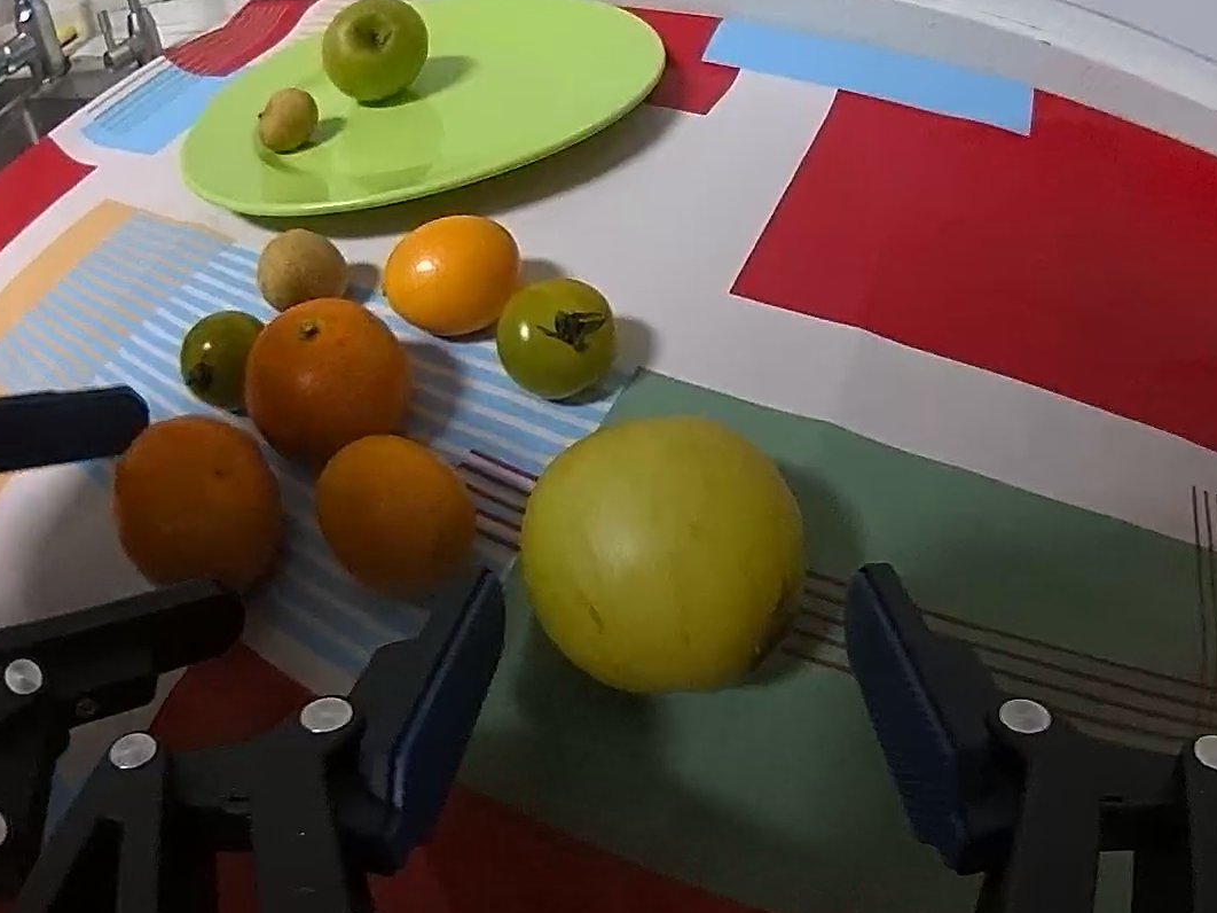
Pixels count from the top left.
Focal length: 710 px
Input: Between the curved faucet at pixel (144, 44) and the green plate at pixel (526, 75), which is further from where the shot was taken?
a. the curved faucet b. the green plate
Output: a
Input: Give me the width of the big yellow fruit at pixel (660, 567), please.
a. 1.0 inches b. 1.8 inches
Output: b
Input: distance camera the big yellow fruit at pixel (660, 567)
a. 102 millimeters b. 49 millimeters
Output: a
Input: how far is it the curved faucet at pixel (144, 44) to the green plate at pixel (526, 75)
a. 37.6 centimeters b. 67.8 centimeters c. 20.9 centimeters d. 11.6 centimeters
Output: a
